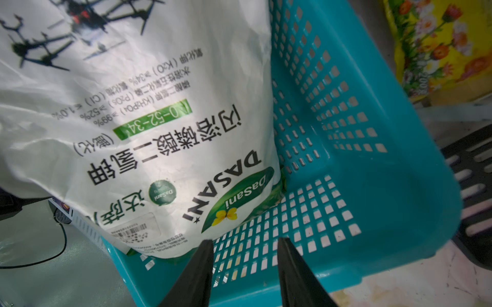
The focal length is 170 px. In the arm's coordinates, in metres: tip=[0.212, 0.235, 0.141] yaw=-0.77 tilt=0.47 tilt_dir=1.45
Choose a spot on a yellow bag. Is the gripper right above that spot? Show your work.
Yellow bag: pixel (441, 31)
Where the gripper would land: (265, 202)
Error right in the picture ≈ 0.114 m
Error up in the picture ≈ 0.122 m
Picture right, in the arm's axes = (cos(yaw), sin(yaw)) = (cos(-0.77), sin(-0.77)) = (0.718, -0.696)
Picture up, in the arm's axes = (-sin(yaw), cos(yaw)) = (0.696, 0.718)
Move = error right × picture right + error up × picture up = 0.114 × (0.718, -0.696) + 0.122 × (0.696, 0.718) = (0.167, 0.008) m
New position = tip + move = (0.212, 0.235) + (0.167, 0.008) = (0.379, 0.243) m
Length of the move = √(0.167² + 0.008²) = 0.167 m
Lined up (within 0.02 m)? 0.167 ≥ 0.02, so no
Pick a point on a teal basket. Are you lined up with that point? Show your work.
Teal basket: pixel (366, 214)
Where the gripper would land: (265, 202)
Error right in the picture ≈ 0.073 m
Error up in the picture ≈ 0.008 m (measured parallel to the ground, though from here the point appears below the landing spot)
Picture right, in the arm's axes = (cos(yaw), sin(yaw)) = (cos(-0.77), sin(-0.77)) = (0.718, -0.696)
Picture up, in the arm's axes = (-sin(yaw), cos(yaw)) = (0.696, 0.718)
Move = error right × picture right + error up × picture up = 0.073 × (0.718, -0.696) + 0.008 × (0.696, 0.718) = (0.058, -0.045) m
New position = tip + move = (0.212, 0.235) + (0.058, -0.045) = (0.270, 0.190) m
Length of the move = √(0.058² + (-0.045)²) = 0.073 m
Lined up (within 0.02 m)? 0.073 ≥ 0.02, so no
